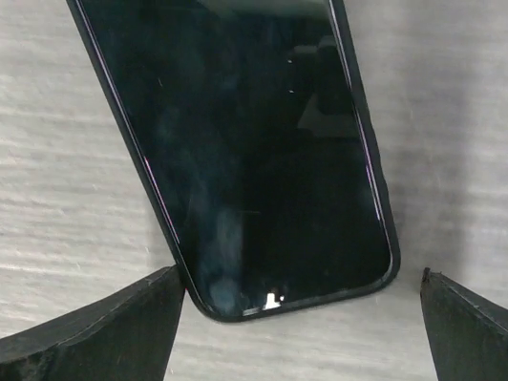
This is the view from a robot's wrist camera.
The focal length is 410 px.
Please say if the black phone seen at (228, 74) is on the left or right of the tool.
left
I need the approach-axis distance from the fingertips to the black phone seen at (228, 74). (Unit: centimetres)
3.2
